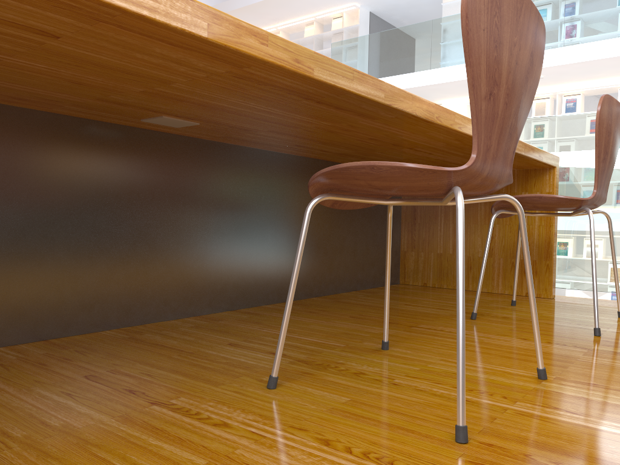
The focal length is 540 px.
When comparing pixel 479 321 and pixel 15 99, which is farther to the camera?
pixel 479 321

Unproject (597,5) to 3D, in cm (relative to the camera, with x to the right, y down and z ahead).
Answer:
(351, -277, 655)

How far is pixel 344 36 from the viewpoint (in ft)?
33.5

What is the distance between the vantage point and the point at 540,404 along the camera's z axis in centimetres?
92

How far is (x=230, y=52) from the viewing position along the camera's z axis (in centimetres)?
81

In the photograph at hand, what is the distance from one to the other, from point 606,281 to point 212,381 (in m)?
1.92

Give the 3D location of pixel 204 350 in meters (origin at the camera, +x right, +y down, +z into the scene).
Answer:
(-0.24, 0.27, 1.25)

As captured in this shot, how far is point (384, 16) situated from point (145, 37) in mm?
10602

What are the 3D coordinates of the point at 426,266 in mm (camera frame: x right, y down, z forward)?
(570, 164, 2627)

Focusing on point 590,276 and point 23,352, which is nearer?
point 23,352

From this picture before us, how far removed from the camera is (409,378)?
1061 mm

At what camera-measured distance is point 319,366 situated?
1.14m

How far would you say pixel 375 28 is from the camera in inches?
409

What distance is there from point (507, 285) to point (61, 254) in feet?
6.02

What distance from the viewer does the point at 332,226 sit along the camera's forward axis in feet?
7.37

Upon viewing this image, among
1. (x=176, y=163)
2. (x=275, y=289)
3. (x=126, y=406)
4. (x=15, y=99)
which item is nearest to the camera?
(x=126, y=406)

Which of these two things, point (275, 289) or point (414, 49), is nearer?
point (275, 289)

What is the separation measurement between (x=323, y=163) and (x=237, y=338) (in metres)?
1.01

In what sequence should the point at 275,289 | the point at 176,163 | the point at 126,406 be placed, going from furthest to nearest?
the point at 275,289
the point at 176,163
the point at 126,406

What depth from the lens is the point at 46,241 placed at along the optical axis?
131 centimetres

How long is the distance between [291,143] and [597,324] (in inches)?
41.6

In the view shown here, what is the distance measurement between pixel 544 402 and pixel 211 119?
0.97m

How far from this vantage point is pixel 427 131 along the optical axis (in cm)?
146
